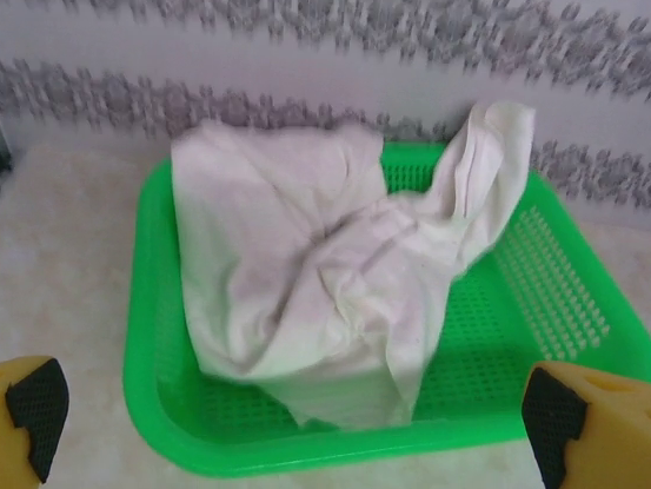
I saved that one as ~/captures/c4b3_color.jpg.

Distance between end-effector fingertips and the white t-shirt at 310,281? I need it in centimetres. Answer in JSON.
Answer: {"answer_cm": 27.6}
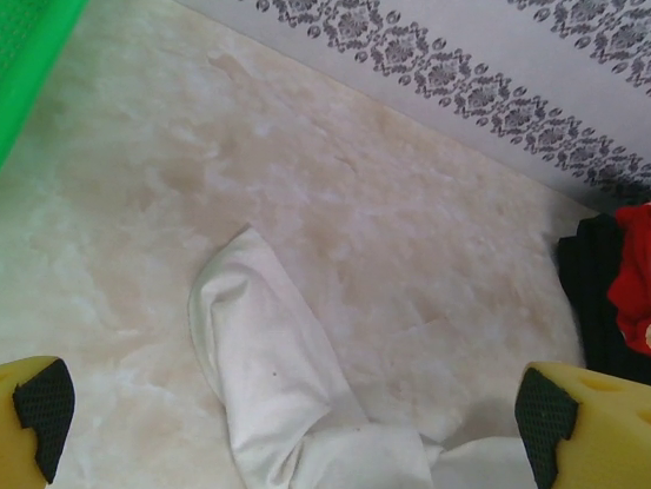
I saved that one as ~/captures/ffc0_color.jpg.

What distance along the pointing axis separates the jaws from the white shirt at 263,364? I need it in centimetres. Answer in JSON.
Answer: {"answer_cm": 18.7}
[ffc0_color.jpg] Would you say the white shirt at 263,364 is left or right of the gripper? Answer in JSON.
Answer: {"answer": "left"}
